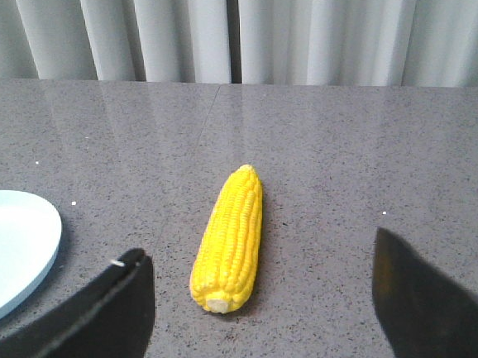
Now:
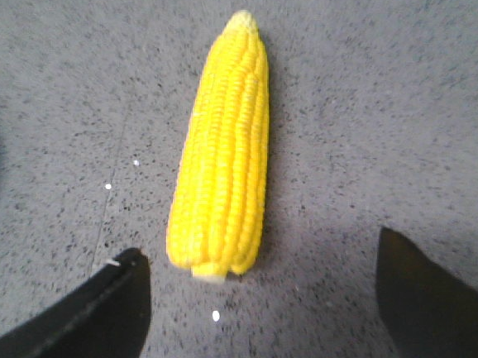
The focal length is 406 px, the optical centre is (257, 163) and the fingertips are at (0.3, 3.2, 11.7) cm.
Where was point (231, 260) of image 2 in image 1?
[233, 286]
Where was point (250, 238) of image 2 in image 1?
[246, 276]
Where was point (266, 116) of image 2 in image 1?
[260, 216]
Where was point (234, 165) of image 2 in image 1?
[238, 234]
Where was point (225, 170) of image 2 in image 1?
[232, 235]
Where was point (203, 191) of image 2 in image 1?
[218, 245]
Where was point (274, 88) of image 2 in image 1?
[265, 211]
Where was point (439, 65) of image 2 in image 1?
[376, 201]
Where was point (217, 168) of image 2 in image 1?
[227, 234]
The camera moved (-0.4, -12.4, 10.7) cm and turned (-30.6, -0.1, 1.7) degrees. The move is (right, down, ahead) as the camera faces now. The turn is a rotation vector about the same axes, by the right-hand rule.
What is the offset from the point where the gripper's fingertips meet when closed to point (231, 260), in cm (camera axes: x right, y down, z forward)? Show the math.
In image 1: (233, 286)
Lens distortion: small
With the camera's turn undone = (233, 286) rotated by (30.6, 0.1, -1.7) degrees = (234, 64)
Disparity in y = 64 - 260 = -196 px
Pixels from centre = 64 - 163 = -99 px
Depth = (focal length * move down - pixels from centre * move ahead) / disparity = (406 * (-12.4) - (-99) * 10.7) / (-196) = (-5034.4 - (-1059.3)) / (-196) = -3975.1 / (-196) = 20.3 cm
Right of the camera = (x - centre x) * depth / focal length = (231 - 257) * 20.3 / 406 = -1.3 cm
Down from the camera = (y - centre y) * depth / focal length = (260 - 163) * 20.3 / 406 = 4.9 cm
Offset = (right, down, depth) - fingertips = (-1.3, 4.9, 20.3) - (0.3, 3.2, 11.7) = (-1.6, 1.7, 8.6) cm
Between the fingers? no
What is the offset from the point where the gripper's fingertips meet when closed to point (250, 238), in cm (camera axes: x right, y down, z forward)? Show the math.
In image 1: (246, 276)
Lens distortion: small
With the camera's turn undone = (246, 276) rotated by (30.6, 0.1, -1.7) degrees = (247, 54)
Disparity in y = 54 - 238 = -184 px
Pixels from centre = 54 - 163 = -109 px
Depth = (focal length * move down - pixels from centre * move ahead) / disparity = (406 * (-12.4) - (-109) * 10.7) / (-184) = (-5034.4 - (-1166.3)) / (-184) = -3868.1 / (-184) = 21.0 cm
Right of the camera = (x - centre x) * depth / focal length = (250 - 257) * 21.0 / 406 = -0.4 cm
Down from the camera = (y - centre y) * depth / focal length = (238 - 163) * 21.0 / 406 = 3.9 cm
Offset = (right, down, depth) - fingertips = (-0.4, 3.9, 21.0) - (0.3, 3.2, 11.7) = (-0.7, 0.7, 9.3) cm
Between the fingers? no
